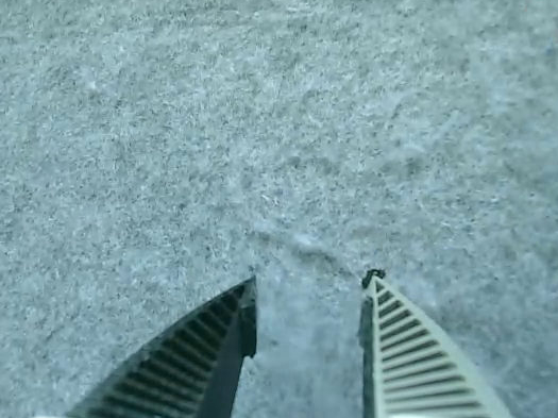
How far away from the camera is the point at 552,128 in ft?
0.465

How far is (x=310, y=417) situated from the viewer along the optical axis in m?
0.144

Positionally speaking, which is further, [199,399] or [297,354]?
[297,354]

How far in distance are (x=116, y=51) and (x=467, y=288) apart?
0.553 feet

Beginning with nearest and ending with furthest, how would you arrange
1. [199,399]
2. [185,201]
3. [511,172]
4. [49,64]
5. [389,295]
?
[199,399] → [389,295] → [511,172] → [185,201] → [49,64]

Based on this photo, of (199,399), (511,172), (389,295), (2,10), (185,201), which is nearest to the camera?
(199,399)

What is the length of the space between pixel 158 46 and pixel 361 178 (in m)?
0.105

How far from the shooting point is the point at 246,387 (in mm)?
152

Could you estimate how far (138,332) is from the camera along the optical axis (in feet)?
0.563

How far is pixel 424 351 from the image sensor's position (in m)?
0.098

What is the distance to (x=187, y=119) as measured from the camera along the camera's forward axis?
0.186 m

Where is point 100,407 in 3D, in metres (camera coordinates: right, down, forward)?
(-0.031, 0.035, 0.083)

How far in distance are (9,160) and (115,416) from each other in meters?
0.171

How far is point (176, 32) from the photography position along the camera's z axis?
19.8cm

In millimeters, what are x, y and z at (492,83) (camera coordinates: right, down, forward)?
(66, -39, 150)

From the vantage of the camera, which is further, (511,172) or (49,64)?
(49,64)

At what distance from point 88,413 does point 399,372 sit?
57 millimetres

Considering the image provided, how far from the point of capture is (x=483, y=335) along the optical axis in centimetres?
13.5

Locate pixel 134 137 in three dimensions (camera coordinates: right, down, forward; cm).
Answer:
(-5.8, -2.9, 19.3)

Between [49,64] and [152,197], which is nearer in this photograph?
[152,197]

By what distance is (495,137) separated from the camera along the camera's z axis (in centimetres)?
14.6

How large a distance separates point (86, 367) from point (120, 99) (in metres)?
0.107

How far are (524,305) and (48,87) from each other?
0.207m
